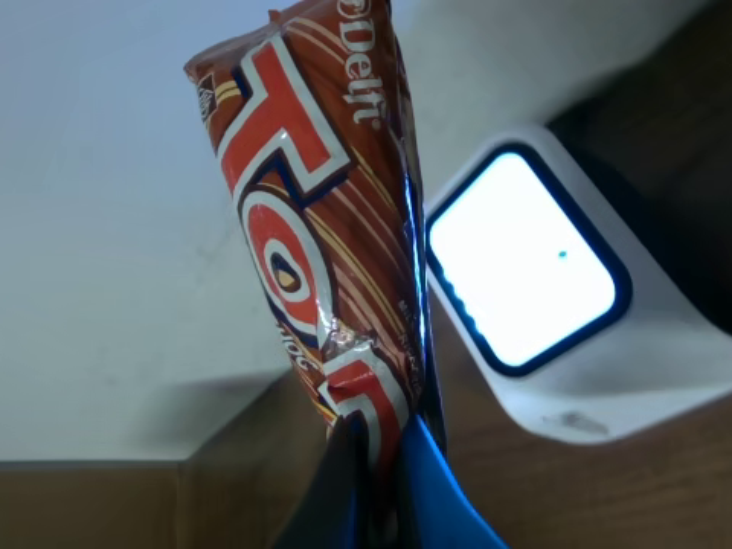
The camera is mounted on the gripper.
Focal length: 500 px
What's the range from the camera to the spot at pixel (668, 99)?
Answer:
Maybe 240 millimeters.
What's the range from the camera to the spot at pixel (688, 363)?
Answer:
Maybe 163 millimeters.
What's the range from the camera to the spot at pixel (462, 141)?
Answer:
Maybe 289 millimeters.
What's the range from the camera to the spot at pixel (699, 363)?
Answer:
Maybe 163 millimeters.
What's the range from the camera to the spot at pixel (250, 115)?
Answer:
Maybe 80 millimeters.
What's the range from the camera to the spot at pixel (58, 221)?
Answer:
Maybe 312 millimeters.
